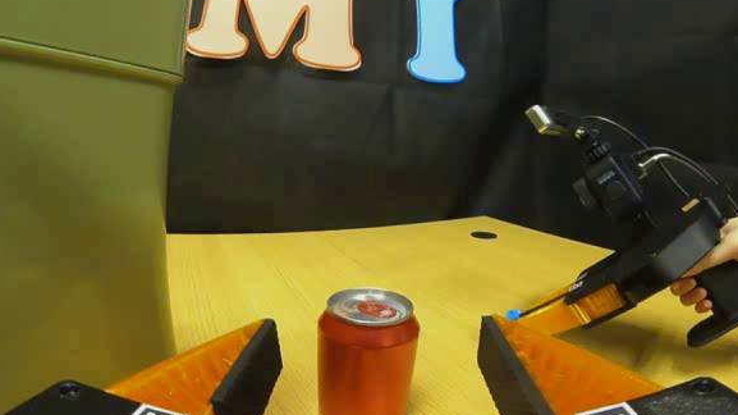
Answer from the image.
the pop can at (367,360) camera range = 22.8cm
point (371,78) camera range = 77.9cm
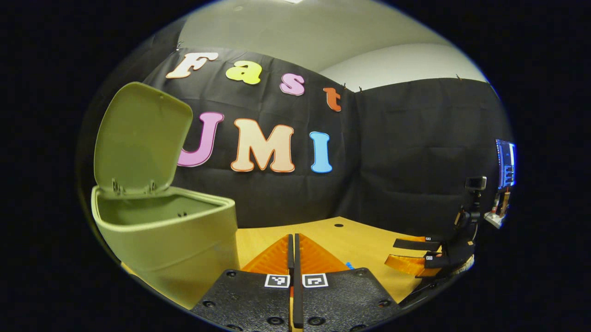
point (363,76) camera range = 115.4cm
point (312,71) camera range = 96.7cm
